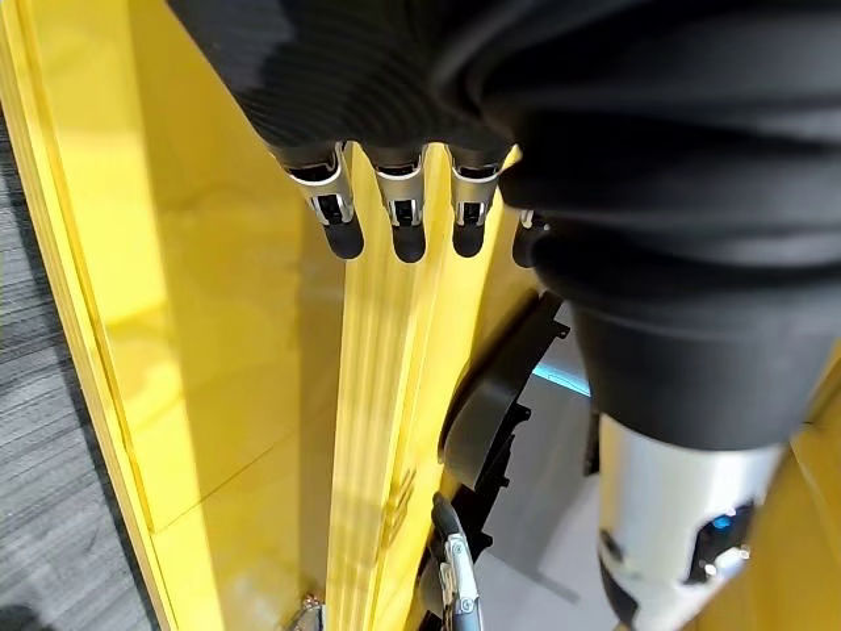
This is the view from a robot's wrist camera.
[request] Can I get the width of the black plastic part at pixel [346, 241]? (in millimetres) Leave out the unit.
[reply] 13
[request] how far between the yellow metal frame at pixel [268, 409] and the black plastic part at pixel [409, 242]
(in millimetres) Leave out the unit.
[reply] 573
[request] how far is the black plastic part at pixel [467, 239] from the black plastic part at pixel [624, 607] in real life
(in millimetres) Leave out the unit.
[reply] 123
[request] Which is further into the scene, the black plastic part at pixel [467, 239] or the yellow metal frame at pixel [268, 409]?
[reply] yellow metal frame
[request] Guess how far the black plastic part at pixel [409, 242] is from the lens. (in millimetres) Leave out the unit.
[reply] 156
